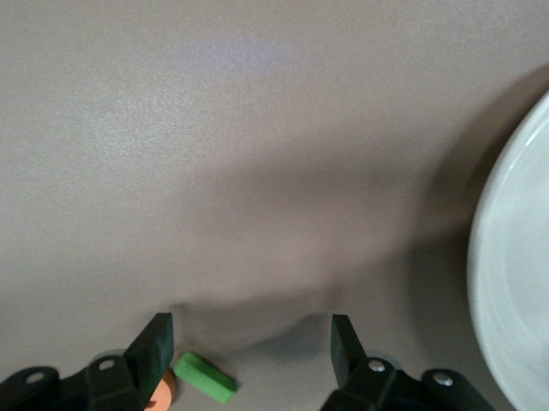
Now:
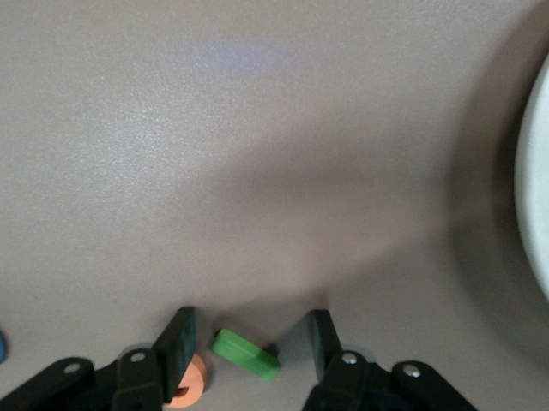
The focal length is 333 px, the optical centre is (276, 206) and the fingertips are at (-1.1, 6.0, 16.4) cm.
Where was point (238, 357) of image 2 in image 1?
[197, 380]
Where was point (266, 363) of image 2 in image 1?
[223, 386]
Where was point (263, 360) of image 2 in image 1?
[221, 383]
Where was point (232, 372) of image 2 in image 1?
[193, 391]
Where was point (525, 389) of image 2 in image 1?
out of view
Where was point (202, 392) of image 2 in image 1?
[169, 405]
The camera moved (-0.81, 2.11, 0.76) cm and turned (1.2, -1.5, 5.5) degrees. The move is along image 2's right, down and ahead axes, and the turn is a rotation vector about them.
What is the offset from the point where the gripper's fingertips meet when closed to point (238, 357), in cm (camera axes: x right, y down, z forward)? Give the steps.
Match in image 1: (197, 380)
Lens distortion: small
Corrected for the turn = (197, 380) rotated by (-1.2, 1.5, -5.5) degrees = (223, 394)
Shift in y = 394 - 357 = 37 px
Pixels from centre = 394 - 206 = 188 px
Depth = (focal length * move down - pixels from centre * move ahead) / shift = (333 * 2.11 - 188 * 0.76) / 37 = (702.63 - 142.88) / 37 = 559.75 / 37 = 15.1 cm
Right of the camera = (x - centre x) * depth / focal length = (238 - 276) * 15.1 / 333 = -1.7 cm
Down from the camera = (y - centre y) * depth / focal length = (357 - 206) * 15.1 / 333 = 6.8 cm
Offset = (right, down, depth) - fingertips = (-1.7, 6.8, 15.1) - (-1.1, 6.0, 16.4) = (-0.6, 0.8, -1.3) cm
Would closing now pinch that exact spot? yes
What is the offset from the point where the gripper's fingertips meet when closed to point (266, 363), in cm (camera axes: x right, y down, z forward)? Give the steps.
Match in image 1: (223, 386)
Lens distortion: small
Corrected for the turn = (223, 386) rotated by (-1.2, 1.5, -5.5) degrees = (249, 398)
Shift in y = 398 - 363 = 35 px
Pixels from centre = 398 - 206 = 192 px
Depth = (focal length * move down - pixels from centre * move ahead) / shift = (333 * 2.11 - 192 * 0.76) / 35 = (702.63 - 145.92) / 35 = 556.71 / 35 = 15.9 cm
Right of the camera = (x - centre x) * depth / focal length = (266 - 276) * 15.9 / 333 = -0.5 cm
Down from the camera = (y - centre y) * depth / focal length = (363 - 206) * 15.9 / 333 = 7.5 cm
Offset = (right, down, depth) - fingertips = (-0.5, 7.5, 15.9) - (-1.1, 6.0, 16.4) = (0.6, 1.5, -0.5) cm
Would closing now pinch that exact spot? maybe
